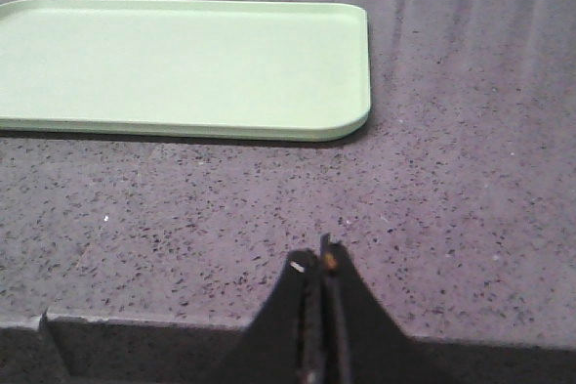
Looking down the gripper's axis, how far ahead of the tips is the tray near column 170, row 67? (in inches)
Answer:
11.2 in
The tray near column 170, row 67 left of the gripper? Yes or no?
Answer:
yes
